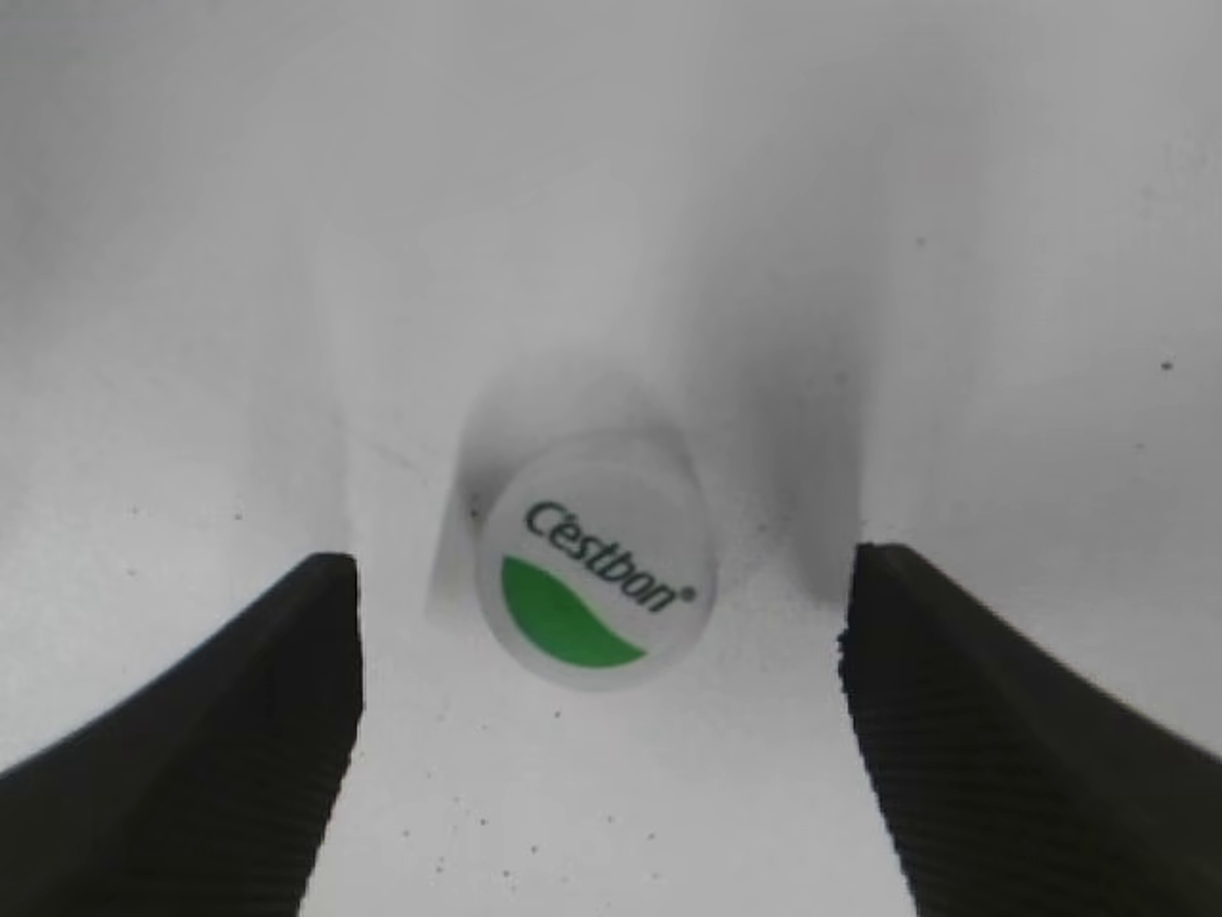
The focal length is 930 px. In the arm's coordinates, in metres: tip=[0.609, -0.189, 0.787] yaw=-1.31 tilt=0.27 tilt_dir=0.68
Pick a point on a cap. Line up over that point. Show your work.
Cap: pixel (596, 558)
Spot straight below the gripper: (606, 620)
Gap right in the picture ≈ 0.000 m
Gap up in the picture ≈ 0.010 m
Picture right, in the arm's axes = (cos(yaw), sin(yaw)) = (cos(-1.31), sin(-1.31)) = (0.258, -0.966)
Picture up, in the arm's axes = (-sin(yaw), cos(yaw)) = (0.966, 0.258)
Move = gap right · picture right + gap up · picture up = 0.000 · (0.258, -0.966) + 0.010 · (0.966, 0.258) = (0.010, 0.003) m
New position = tip + move = (0.609, -0.189) + (0.010, 0.003) = (0.619, -0.186) m
Length of the move = √(0.010² + 0.003²) = 0.010 m
Lined up already (within 0.02 m)? 0.010 < 0.02, so yes
